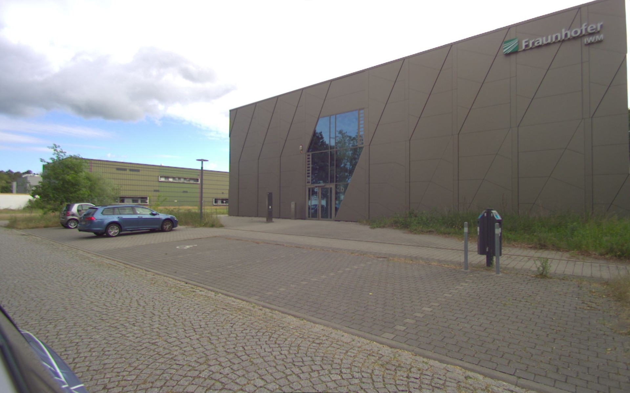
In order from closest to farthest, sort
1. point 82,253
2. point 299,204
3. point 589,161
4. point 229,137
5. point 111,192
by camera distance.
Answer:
point 82,253 → point 589,161 → point 299,204 → point 229,137 → point 111,192

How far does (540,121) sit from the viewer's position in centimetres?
1525

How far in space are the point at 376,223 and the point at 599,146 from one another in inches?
418

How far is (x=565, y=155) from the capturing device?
1461 cm

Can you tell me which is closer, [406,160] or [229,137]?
[406,160]

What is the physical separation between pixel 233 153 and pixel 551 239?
84.2ft

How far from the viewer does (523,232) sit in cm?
1141

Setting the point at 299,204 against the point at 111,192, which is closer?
the point at 299,204

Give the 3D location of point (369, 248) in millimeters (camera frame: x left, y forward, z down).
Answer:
(-2032, 11256, 1759)

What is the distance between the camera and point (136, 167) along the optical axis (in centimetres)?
7586

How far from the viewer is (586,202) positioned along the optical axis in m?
14.1

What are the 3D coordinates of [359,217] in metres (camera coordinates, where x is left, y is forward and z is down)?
(-3.24, 21.49, 1.40)

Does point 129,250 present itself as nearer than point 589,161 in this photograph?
Yes

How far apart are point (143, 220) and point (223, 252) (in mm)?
7602

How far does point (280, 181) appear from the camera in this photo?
87.0ft

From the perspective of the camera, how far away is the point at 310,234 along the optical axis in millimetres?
15797

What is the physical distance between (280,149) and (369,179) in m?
8.79

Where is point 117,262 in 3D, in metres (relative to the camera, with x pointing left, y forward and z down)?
(5.47, 9.31, 1.85)

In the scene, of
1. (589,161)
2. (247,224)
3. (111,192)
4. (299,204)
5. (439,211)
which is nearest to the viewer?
(589,161)

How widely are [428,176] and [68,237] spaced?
62.9 feet

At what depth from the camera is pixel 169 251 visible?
1132 centimetres

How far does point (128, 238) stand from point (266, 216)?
519 inches

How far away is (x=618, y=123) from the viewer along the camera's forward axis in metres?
13.5
